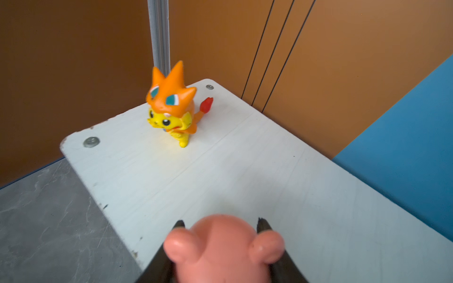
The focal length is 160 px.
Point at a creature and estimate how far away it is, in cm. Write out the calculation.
Position in the image: (219, 251)
Edges: (163, 248), (284, 248)
Apparent span = 284 - 163 = 121 px
True span ≈ 4.8 cm
Distance = focal length × true span / apparent span = 160 × 4.8 / 121 = 6.3 cm
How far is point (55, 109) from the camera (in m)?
0.426
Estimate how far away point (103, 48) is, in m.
0.439
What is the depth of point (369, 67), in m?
0.272
